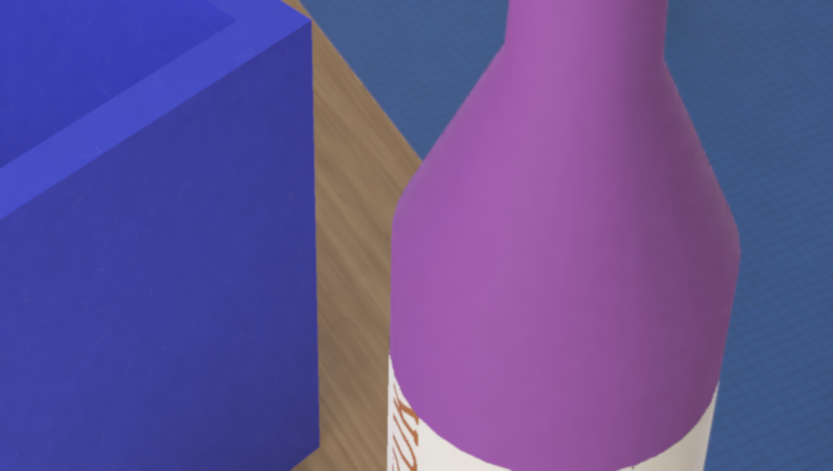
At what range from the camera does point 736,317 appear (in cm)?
170.9

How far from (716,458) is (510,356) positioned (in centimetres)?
118.9

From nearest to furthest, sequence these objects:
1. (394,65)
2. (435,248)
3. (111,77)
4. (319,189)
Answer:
(435,248), (111,77), (319,189), (394,65)

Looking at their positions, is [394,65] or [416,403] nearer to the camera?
[416,403]

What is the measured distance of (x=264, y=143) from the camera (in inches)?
21.95

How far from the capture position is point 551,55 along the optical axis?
1.362ft

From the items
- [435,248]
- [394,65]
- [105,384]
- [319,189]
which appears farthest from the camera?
[394,65]

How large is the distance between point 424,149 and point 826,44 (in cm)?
39.3

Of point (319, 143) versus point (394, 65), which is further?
point (394, 65)

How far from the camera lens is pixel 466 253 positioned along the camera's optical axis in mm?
443

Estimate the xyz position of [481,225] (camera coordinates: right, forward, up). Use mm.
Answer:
(13, 439, 2)

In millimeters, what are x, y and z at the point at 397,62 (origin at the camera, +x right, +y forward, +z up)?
(-17, 1920, 154)

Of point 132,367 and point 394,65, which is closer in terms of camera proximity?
point 132,367

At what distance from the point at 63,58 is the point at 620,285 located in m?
0.241

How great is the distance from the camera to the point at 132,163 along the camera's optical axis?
0.519 m

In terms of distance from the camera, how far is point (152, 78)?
1.731ft

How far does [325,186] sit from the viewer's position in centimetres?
74.7

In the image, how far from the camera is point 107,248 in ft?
1.736

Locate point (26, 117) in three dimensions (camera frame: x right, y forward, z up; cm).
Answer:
(-11.9, 65.9, 3.6)

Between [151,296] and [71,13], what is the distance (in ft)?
0.318

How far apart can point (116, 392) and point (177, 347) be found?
0.071 ft

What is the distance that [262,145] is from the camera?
55.7 cm

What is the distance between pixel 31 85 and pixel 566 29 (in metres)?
0.275
